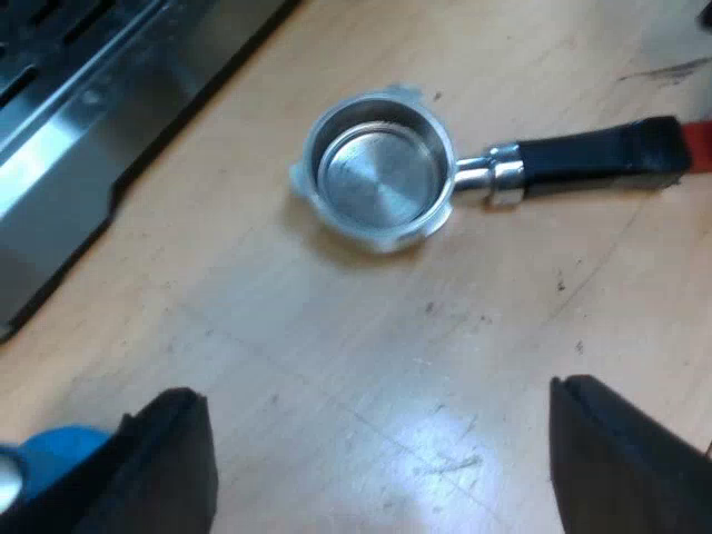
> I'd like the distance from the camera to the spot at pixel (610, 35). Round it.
33 centimeters.
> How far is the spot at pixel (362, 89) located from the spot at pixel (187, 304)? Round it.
13 centimeters.
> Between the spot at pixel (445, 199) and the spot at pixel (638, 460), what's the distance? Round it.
18 centimeters.
